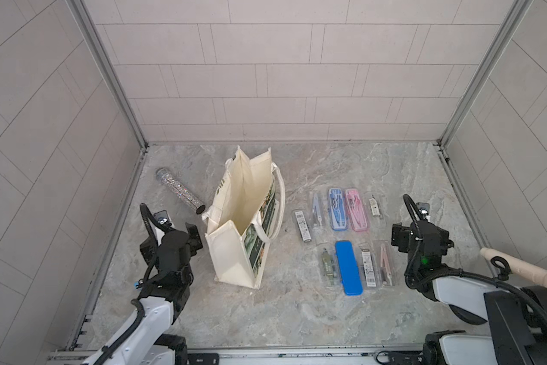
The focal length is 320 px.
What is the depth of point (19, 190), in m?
0.68
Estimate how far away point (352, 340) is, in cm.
78.5
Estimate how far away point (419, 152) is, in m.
1.18
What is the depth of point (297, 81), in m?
1.04
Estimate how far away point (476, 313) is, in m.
0.54
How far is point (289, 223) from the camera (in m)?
0.99
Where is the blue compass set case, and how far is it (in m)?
(338, 212), 1.005 m
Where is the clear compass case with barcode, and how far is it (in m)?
(368, 258), 0.899 m
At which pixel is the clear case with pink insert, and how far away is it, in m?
(386, 273), 0.878 m
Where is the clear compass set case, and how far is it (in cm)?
(374, 208), 100.6 cm
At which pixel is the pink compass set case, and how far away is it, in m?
(358, 219), 0.987 m
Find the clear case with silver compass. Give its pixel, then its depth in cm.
(318, 206), 101.6 cm
